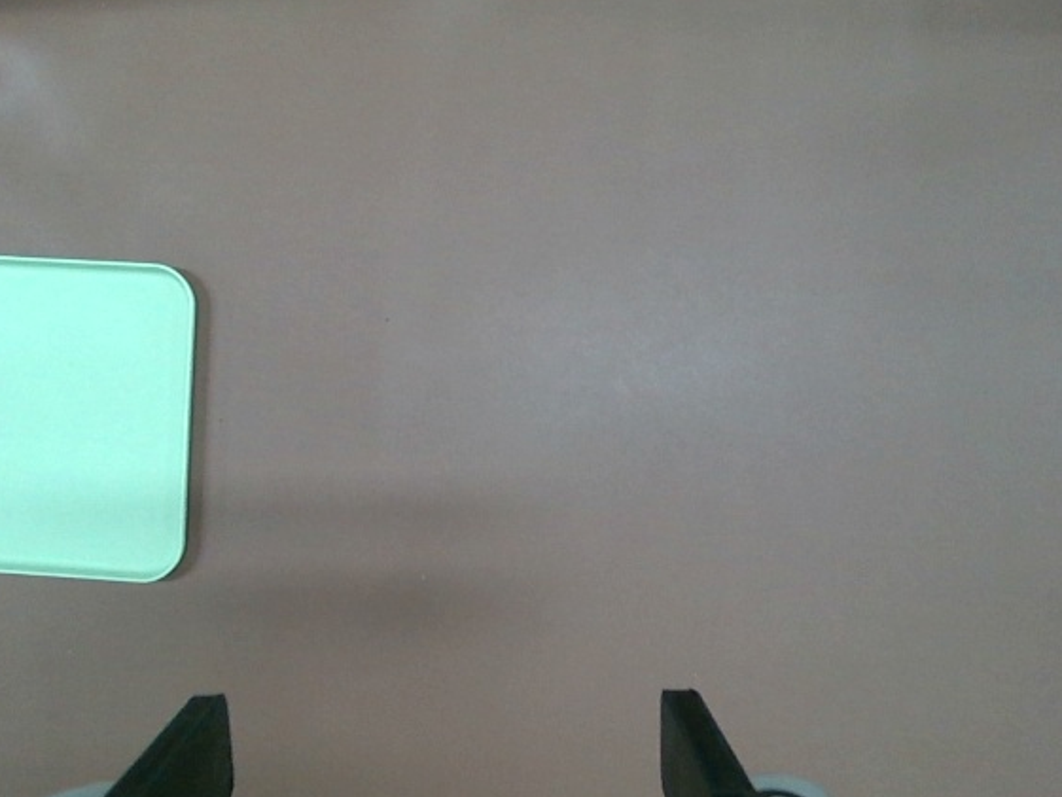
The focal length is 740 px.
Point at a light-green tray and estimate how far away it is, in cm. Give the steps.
Position in the image: (38, 375)
Endpoints: (27, 572), (41, 260)
Size in the image = sqrt((41 - 27)^2 + (572 - 260)^2) = 312 px
Actual size: about 26.5 cm
Depth = focal length * actual size / size in the image = 740 * 26.5 / 312 = 62.9 cm
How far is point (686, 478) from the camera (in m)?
0.600
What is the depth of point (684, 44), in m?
0.591
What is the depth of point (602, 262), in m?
0.598
